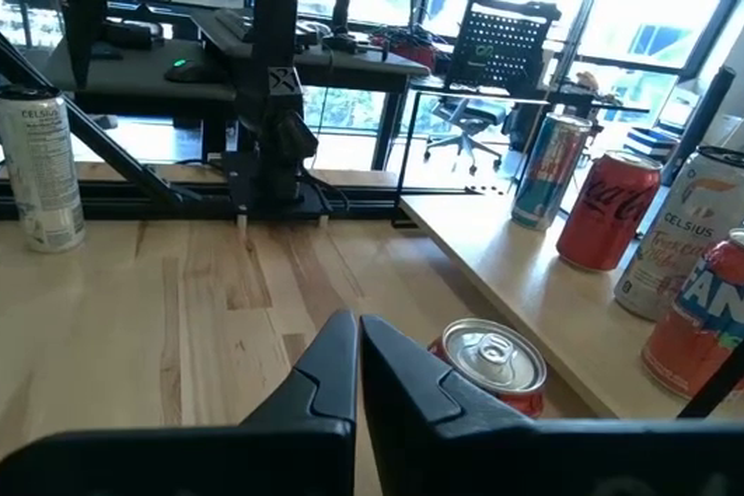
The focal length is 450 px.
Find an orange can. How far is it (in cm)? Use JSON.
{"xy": [722, 322], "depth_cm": 30.6}
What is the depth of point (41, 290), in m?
0.412
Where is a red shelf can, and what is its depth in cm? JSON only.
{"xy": [607, 210], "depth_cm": 46.0}
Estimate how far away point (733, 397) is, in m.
0.342
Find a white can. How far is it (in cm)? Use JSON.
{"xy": [688, 223], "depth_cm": 38.1}
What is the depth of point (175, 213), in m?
0.558
